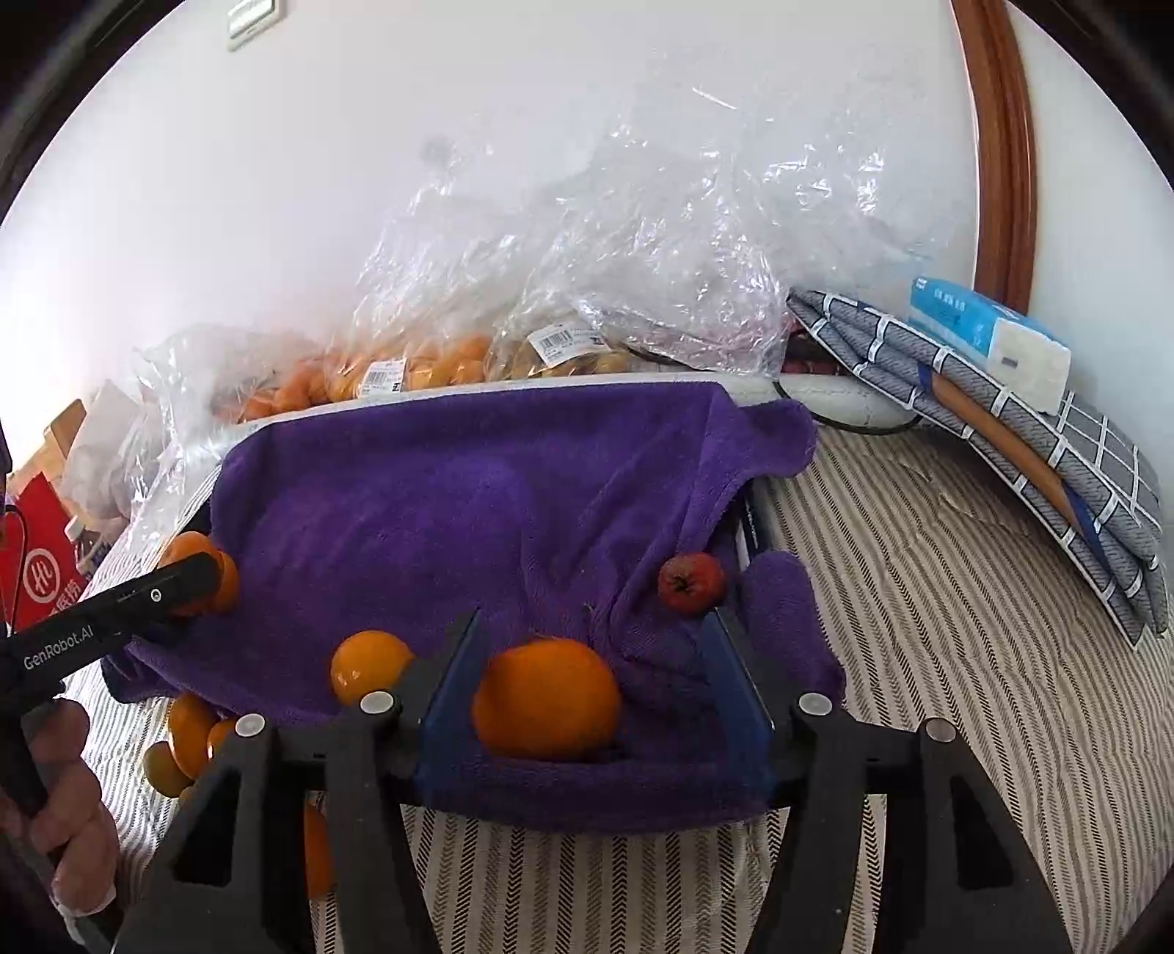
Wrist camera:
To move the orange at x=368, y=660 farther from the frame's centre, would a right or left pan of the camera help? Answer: right
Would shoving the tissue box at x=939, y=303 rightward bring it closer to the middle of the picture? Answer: no
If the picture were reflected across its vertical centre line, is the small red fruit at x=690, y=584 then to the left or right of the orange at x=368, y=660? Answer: left
